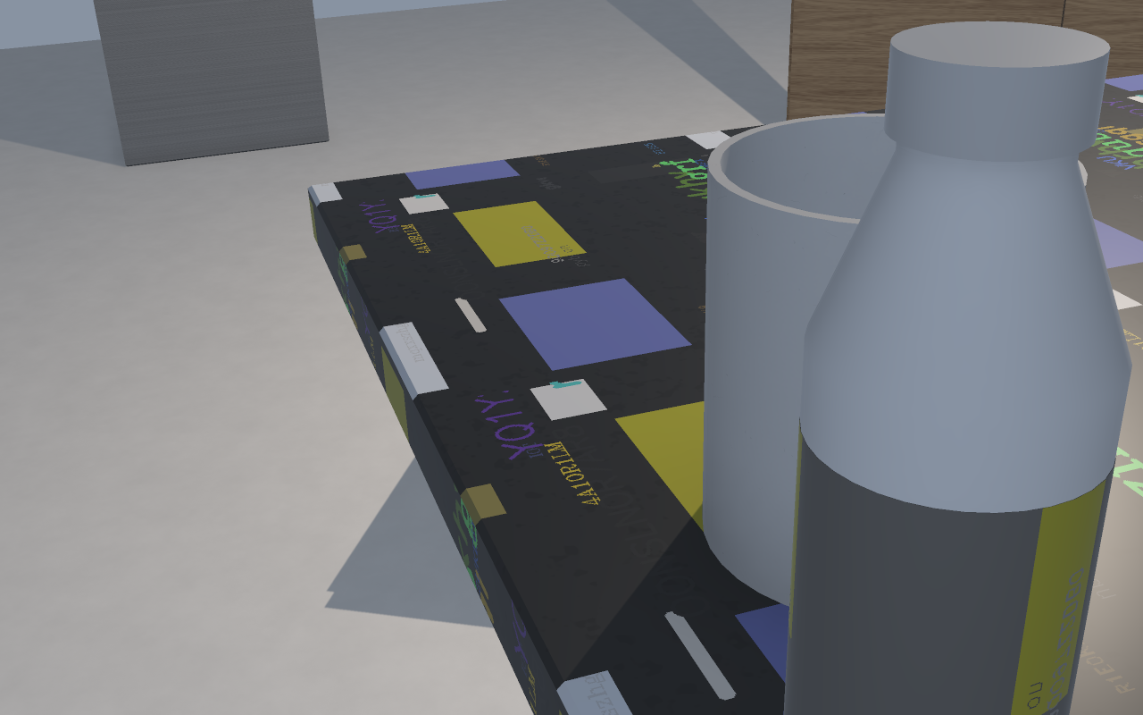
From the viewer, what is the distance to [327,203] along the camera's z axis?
0.611 m

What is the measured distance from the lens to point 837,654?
0.211 meters

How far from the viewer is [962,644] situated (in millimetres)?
198

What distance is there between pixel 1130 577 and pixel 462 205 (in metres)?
0.364

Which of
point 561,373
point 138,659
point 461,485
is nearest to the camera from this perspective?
point 461,485

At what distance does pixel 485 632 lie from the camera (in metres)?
1.373

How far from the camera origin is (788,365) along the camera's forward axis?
11.46 inches

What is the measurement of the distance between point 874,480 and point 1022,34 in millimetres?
69

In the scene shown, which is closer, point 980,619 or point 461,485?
point 980,619

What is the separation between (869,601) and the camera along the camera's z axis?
0.201 meters

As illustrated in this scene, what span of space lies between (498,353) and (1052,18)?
3.527ft

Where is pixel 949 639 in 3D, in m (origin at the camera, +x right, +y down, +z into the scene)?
(0.059, 0.044, 0.198)

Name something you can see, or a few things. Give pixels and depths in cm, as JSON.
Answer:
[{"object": "bottle", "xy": [961, 394], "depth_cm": 18.1}]

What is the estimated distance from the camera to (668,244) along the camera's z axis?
0.547m

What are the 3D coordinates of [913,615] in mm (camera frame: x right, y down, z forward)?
(54, 40, 198)

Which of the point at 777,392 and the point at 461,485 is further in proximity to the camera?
the point at 461,485

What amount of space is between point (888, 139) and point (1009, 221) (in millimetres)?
173

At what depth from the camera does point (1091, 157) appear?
0.635 m
